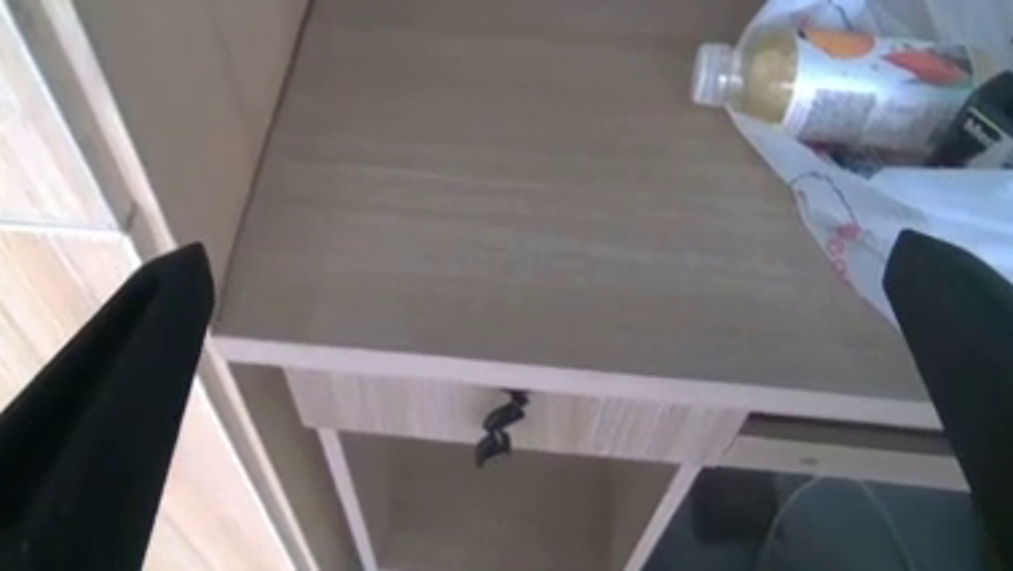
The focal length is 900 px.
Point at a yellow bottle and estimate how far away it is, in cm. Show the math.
Pixel: (853, 89)
Edge pixels: (835, 145), (847, 33)
Apparent size = √((847 - 835)² + (145 - 33)²) = 113 px
Actual size ≈ 6.9 cm
Distance = focal length × actual size / apparent size = 900 × 6.9 / 113 = 55.0 cm
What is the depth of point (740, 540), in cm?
117.9
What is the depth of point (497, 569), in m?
1.049
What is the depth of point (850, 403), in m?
0.494
